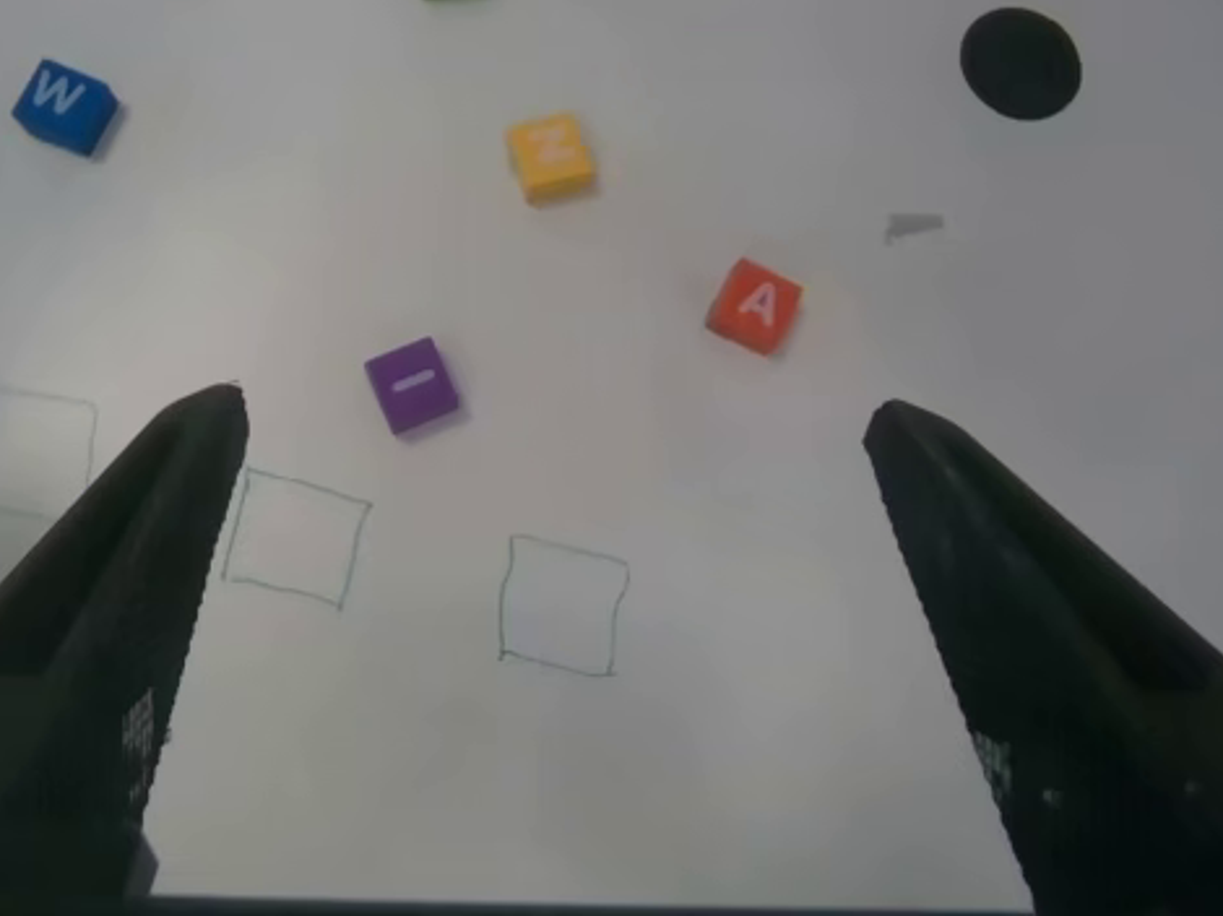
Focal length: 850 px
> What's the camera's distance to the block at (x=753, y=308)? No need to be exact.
~355 mm
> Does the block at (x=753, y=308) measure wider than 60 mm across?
no
